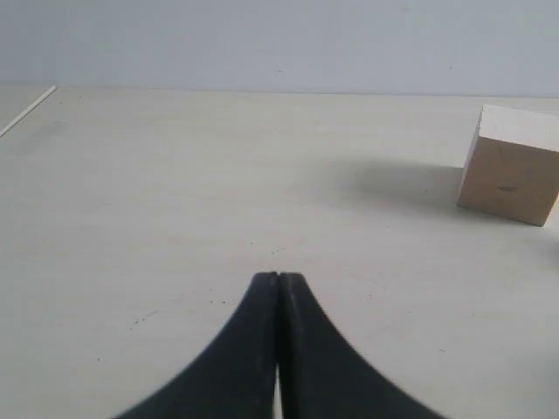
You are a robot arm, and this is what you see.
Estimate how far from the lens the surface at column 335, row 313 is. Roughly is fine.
~0.33 meters
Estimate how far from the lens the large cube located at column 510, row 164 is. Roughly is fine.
~0.39 meters
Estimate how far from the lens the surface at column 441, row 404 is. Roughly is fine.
~0.27 meters
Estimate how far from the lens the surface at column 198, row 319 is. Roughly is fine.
~0.32 meters
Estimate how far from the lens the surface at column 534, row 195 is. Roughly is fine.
~0.40 meters
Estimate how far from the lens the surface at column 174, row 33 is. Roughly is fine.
~0.61 meters
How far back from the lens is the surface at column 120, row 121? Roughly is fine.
~0.58 meters
